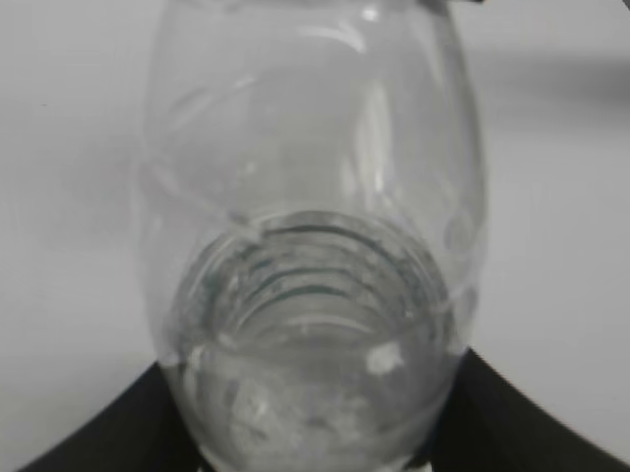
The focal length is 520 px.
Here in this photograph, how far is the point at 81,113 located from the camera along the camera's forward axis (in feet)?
1.004

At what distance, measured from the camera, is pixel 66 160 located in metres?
0.273

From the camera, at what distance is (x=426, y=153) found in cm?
28.4

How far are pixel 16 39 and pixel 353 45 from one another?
24.8 centimetres

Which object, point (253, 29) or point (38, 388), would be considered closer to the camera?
point (38, 388)

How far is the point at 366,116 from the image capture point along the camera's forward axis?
0.313 m

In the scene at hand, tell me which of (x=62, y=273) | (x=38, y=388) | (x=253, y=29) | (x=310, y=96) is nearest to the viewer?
(x=38, y=388)

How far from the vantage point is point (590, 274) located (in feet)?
0.700

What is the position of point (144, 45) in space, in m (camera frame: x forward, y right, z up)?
(0.373, -0.123, 0.138)

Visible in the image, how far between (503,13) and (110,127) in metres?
0.305

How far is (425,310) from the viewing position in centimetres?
20.1

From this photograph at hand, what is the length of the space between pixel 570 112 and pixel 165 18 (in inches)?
11.78

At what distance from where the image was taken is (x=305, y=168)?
0.277m

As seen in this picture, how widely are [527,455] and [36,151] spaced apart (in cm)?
28.0

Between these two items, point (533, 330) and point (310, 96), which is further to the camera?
point (310, 96)

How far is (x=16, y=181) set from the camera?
26.0 cm

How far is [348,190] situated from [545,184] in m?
0.094

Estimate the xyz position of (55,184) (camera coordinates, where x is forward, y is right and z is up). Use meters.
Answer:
(0.257, -0.128, 0.025)

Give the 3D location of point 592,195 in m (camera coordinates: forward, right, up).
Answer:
(0.248, 0.129, 0.019)

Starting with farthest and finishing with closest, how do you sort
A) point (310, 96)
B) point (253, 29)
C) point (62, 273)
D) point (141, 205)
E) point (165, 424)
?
point (253, 29)
point (310, 96)
point (141, 205)
point (62, 273)
point (165, 424)

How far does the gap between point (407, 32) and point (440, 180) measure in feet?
0.563

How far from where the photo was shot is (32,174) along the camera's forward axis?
264 millimetres
